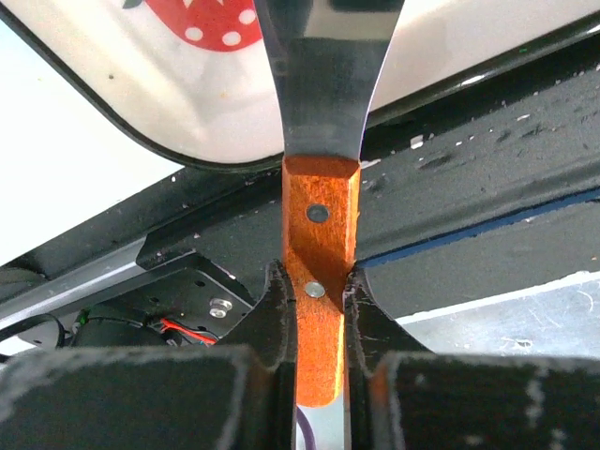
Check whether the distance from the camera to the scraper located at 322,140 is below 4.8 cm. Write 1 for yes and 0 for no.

0

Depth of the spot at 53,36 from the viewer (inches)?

5.3 in

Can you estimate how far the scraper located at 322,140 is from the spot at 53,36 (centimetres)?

9.5 cm

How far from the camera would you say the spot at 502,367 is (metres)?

0.032 m

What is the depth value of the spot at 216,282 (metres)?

0.244 m

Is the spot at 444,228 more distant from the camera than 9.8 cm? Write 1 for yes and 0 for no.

1

